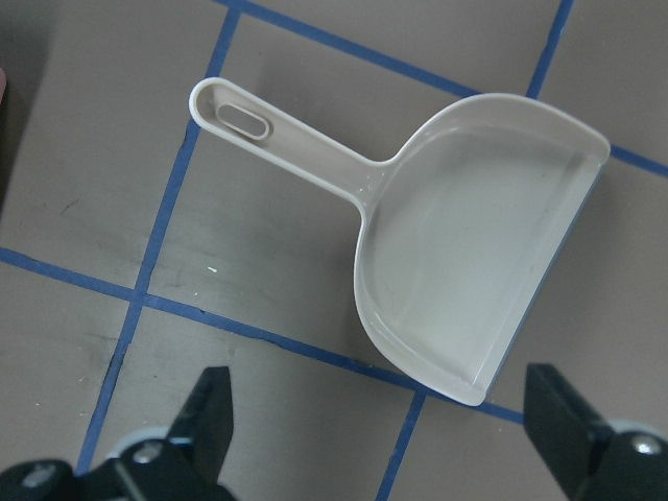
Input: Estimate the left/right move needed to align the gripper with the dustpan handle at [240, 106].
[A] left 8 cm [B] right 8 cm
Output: [A] left 8 cm
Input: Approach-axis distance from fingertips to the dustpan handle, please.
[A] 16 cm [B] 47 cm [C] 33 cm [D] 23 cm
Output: [A] 16 cm
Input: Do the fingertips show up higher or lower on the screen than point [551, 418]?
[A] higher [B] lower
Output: [A] higher
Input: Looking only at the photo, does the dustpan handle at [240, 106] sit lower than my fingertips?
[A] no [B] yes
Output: [A] no
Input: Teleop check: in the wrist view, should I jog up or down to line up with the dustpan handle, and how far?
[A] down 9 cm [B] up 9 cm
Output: [B] up 9 cm
